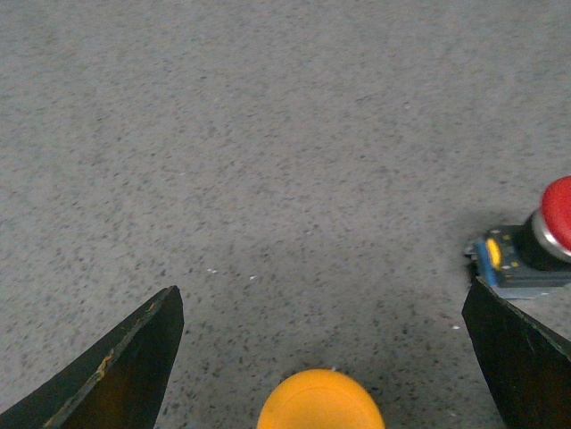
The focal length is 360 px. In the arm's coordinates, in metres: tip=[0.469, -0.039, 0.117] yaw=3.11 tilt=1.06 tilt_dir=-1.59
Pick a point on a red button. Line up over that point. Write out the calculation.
Red button: pixel (540, 255)
Spot straight below the gripper: (306, 348)
Error right in the image ≈ 0.098 m
Error up in the image ≈ 0.028 m
Image right, in the arm's axes = (cos(yaw), sin(yaw)) = (cos(3.11), sin(3.11)) = (-1.000, 0.032)
Image up, in the arm's axes = (-sin(yaw), cos(yaw)) = (-0.032, -1.000)
Move = error right * image right + error up * image up = 0.098 * (-1.000, 0.032) + 0.028 * (-0.032, -1.000) = (-0.099, -0.025) m
Goal = tip + move = (0.469, -0.039) + (-0.099, -0.025) = (0.370, -0.064) m
Length of the move = sqrt((-0.099)^2 + (-0.025)^2) = 0.102 m
Lined up before the move (within 0.02 m)? 0.102 >= 0.02, so no
